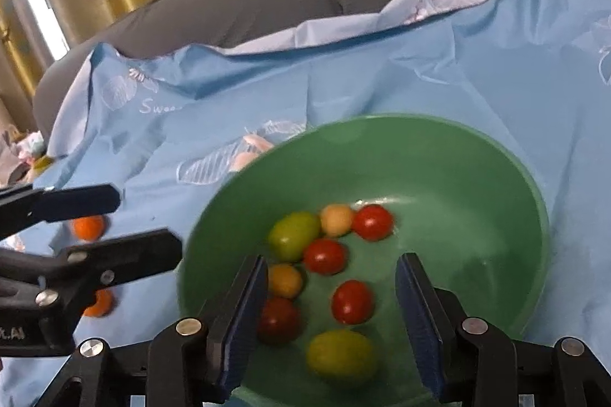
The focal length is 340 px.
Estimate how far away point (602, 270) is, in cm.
18.3
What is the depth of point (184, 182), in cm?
36.3
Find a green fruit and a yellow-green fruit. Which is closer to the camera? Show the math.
Green fruit: at (293, 235), depth ≈ 24.9 cm
Yellow-green fruit: at (342, 352), depth ≈ 16.4 cm
Compare the depths: 16.4 < 24.9
Answer: yellow-green fruit
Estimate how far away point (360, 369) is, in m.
0.162
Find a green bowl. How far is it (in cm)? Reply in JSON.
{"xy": [476, 181], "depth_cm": 21.3}
